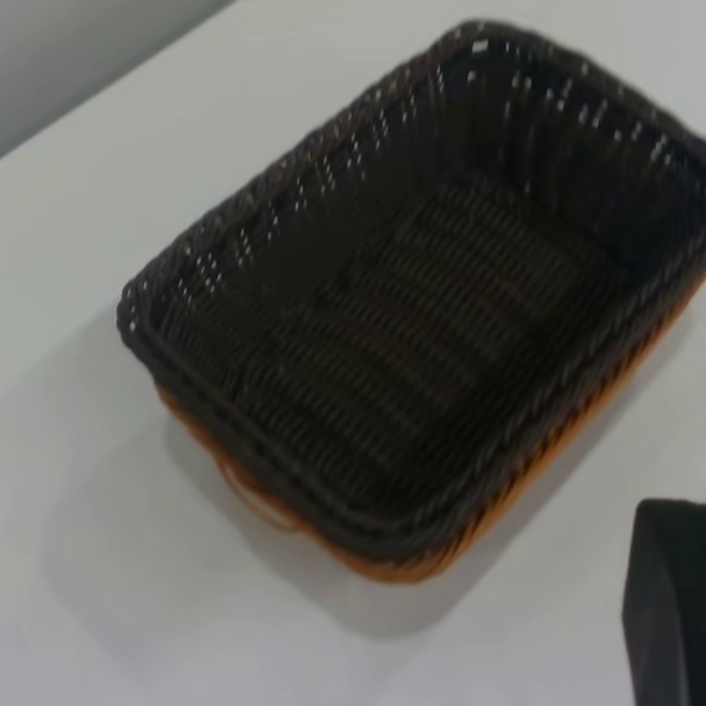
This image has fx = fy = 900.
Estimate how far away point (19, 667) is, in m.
0.543
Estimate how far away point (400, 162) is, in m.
0.594
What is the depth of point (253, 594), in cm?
53.6
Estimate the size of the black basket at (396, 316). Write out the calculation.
Actual size ≈ 31.5 cm
Opposite edges: (244, 469), (609, 75)
Apparent size = √((609 - 244)² + (469 - 75)²) = 537 px
